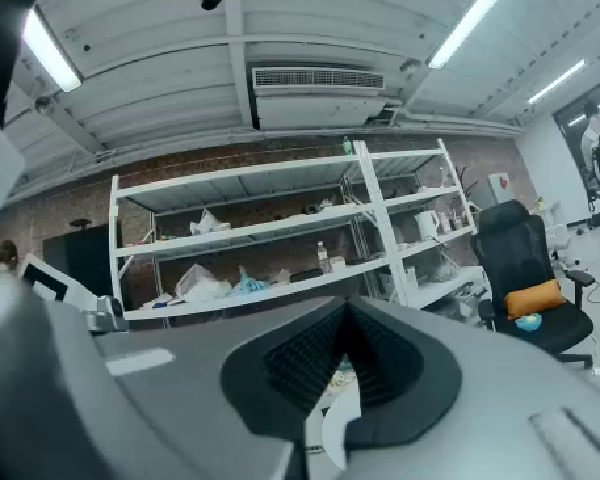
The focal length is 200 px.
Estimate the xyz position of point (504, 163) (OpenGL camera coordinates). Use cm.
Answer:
(385.5, 132.7, -232.5)

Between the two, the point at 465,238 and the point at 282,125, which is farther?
the point at 465,238

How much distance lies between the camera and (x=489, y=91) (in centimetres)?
156.4

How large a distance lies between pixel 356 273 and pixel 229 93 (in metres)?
2.054

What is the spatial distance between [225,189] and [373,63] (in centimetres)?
190.0

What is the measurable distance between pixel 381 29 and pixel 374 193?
4.878 ft

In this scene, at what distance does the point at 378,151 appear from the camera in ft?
7.097

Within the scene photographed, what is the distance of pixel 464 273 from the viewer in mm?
1448

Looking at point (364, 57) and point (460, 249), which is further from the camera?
point (460, 249)

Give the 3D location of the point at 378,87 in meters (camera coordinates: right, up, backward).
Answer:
(0.706, 1.472, -1.452)

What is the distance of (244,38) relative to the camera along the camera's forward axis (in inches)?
38.25

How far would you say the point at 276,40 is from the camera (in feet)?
3.418

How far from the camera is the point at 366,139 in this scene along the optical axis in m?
2.170

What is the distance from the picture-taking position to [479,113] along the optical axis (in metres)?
2.042

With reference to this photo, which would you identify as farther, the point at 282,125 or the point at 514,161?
the point at 514,161

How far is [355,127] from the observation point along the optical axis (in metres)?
2.018

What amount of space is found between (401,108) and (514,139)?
3719 millimetres

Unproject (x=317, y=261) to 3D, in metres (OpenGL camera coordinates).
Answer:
(0.161, -0.212, -1.952)

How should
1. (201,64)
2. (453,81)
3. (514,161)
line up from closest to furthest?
(201,64) < (453,81) < (514,161)

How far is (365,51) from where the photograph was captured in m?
1.280

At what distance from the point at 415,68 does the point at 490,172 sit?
102.88 inches

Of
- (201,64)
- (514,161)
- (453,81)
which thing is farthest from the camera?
(514,161)

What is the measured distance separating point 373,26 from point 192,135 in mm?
2052
